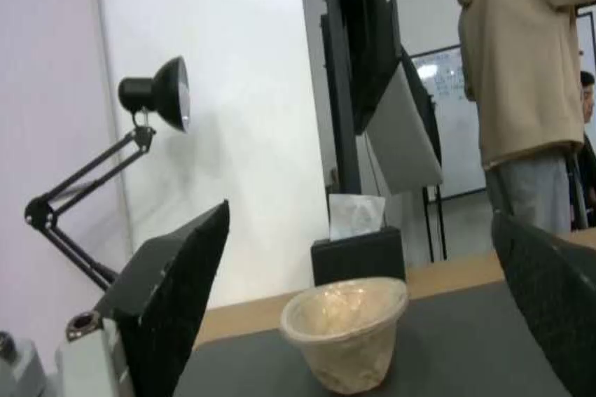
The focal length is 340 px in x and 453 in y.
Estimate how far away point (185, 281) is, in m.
0.103
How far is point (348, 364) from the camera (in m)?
0.338
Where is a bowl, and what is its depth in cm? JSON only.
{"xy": [344, 334], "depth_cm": 31.2}
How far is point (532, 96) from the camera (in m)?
1.207
